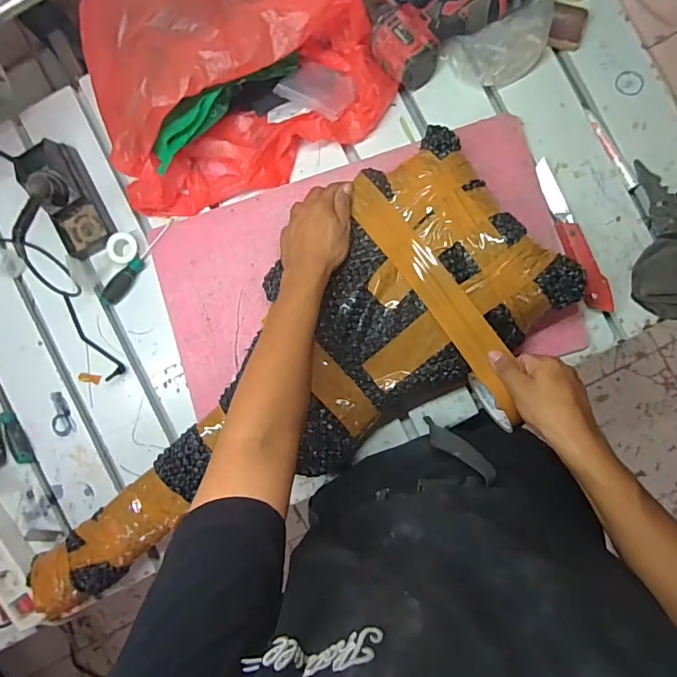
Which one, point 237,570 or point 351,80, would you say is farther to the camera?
point 351,80

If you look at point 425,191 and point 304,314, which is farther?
point 425,191

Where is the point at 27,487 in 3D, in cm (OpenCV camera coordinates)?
(-45.8, 22.0, 67.4)

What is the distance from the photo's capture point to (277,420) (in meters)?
0.422

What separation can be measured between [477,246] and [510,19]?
0.332 metres

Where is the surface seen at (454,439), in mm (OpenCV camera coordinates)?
(127, 112, 508)

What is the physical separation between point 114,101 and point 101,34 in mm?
84

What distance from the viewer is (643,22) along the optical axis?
1.403 meters

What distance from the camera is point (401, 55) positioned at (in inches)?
23.84

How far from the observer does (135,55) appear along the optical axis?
1.721 feet

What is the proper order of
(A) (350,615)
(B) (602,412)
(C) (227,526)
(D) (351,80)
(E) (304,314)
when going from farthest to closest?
1. (B) (602,412)
2. (D) (351,80)
3. (E) (304,314)
4. (C) (227,526)
5. (A) (350,615)

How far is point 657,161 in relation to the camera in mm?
628

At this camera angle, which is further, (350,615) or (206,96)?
(206,96)

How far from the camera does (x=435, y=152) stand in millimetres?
569

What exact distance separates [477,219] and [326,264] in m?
0.182

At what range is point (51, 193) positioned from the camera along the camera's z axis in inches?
24.45

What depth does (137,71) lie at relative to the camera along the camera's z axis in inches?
20.62

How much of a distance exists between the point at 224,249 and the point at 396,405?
32.9cm

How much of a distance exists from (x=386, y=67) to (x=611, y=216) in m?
0.364

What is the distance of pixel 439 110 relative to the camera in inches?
26.48

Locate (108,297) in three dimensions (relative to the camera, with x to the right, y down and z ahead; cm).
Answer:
(-33.4, -5.9, 67.1)

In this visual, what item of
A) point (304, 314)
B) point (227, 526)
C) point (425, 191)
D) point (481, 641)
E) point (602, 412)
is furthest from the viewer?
point (602, 412)

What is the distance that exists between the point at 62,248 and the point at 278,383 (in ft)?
1.452
